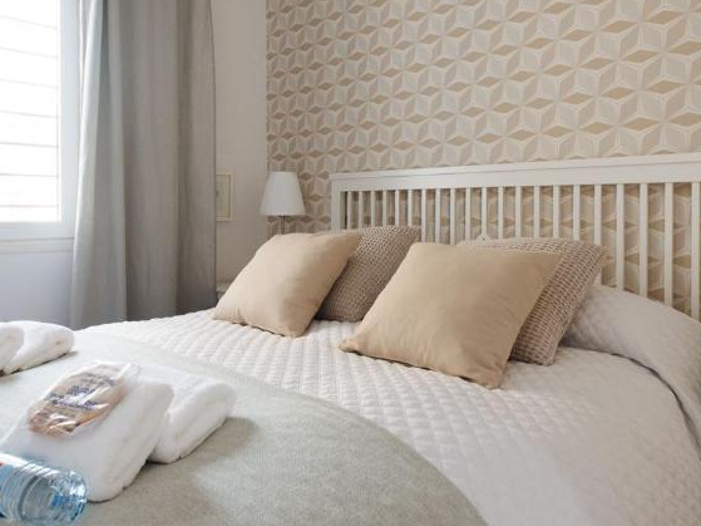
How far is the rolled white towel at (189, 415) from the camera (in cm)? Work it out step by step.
Edges: (168, 367), (168, 464)
Physical span ≈ 15.3 cm
Span in the image = 464 - 367 = 97 px
Focal length ≈ 640 px
Depth = focal length × physical span / span in the image = 640 × 15.3 / 97 = 100.9 cm
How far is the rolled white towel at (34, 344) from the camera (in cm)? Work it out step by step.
Edges: (2, 372), (73, 332)
Physical span ≈ 19.0 cm
Span in the image = √((73 - 2)² + (372 - 332)²) = 81 px
Depth = focal length × physical span / span in the image = 640 × 19.0 / 81 = 150.1 cm
